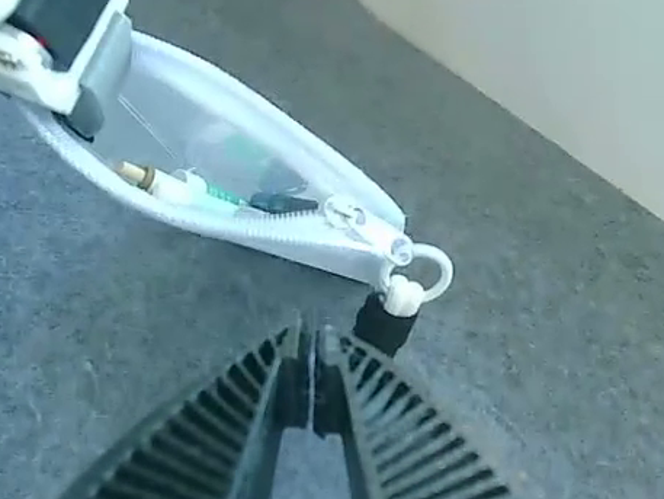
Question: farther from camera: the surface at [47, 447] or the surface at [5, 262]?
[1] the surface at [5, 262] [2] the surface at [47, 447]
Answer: [1] the surface at [5, 262]

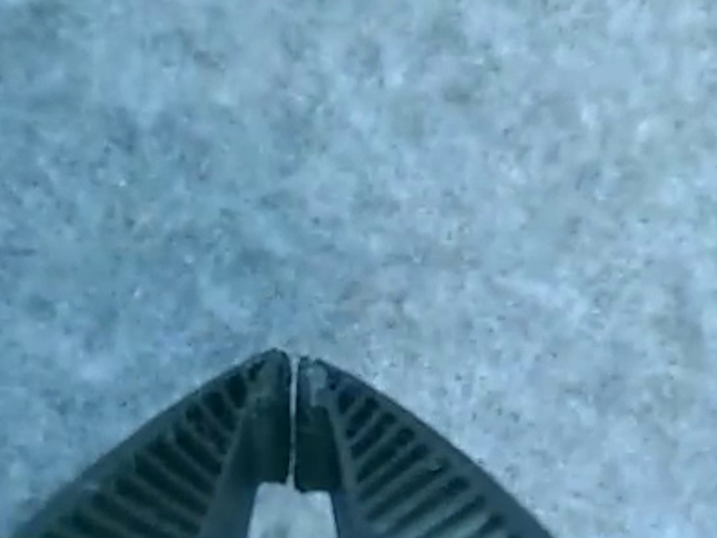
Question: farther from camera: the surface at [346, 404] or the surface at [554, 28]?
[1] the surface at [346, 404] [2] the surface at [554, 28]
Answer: [2] the surface at [554, 28]

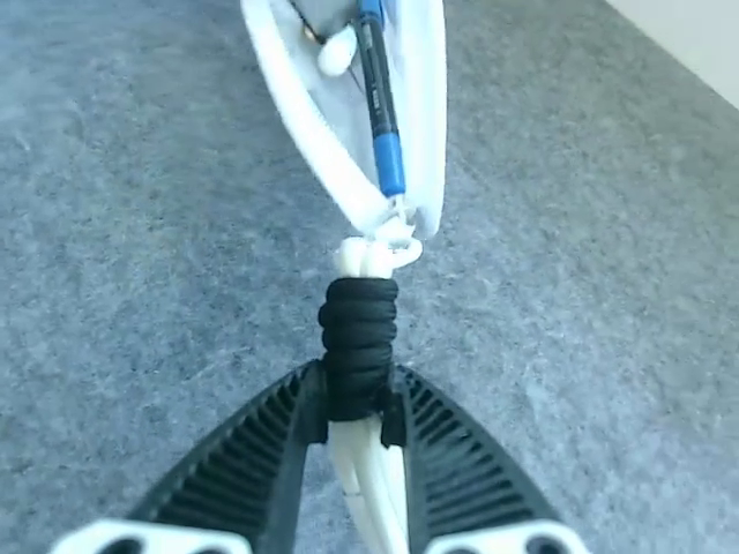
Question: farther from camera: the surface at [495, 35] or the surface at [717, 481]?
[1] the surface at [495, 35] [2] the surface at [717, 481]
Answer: [1] the surface at [495, 35]

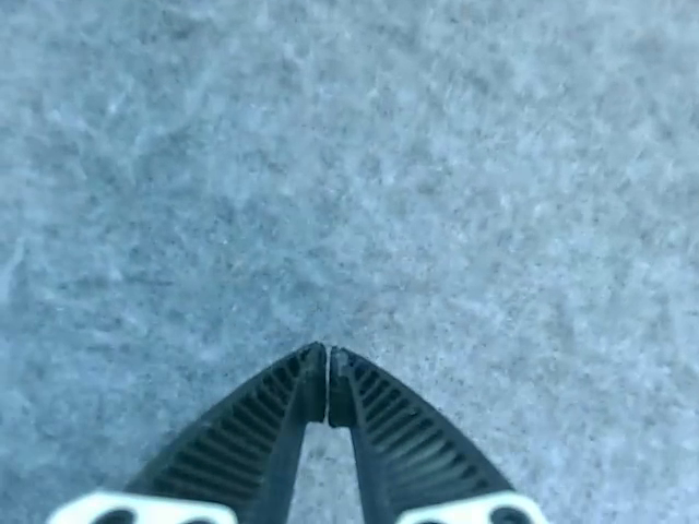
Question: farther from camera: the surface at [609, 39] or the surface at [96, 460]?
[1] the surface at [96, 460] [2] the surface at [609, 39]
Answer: [2] the surface at [609, 39]

